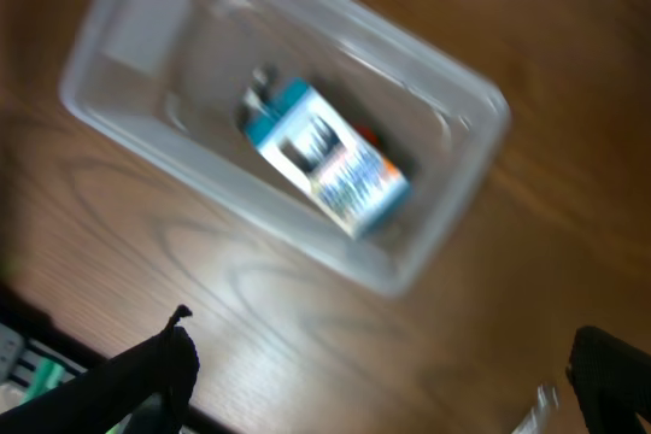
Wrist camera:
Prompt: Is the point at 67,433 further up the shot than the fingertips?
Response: No.

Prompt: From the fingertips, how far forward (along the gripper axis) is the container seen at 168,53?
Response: 360 millimeters along the approach axis.

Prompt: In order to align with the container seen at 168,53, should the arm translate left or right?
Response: Left, judging by the image.

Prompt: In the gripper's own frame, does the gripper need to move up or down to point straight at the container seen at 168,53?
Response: The gripper should go up.

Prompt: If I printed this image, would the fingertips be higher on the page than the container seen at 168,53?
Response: No.

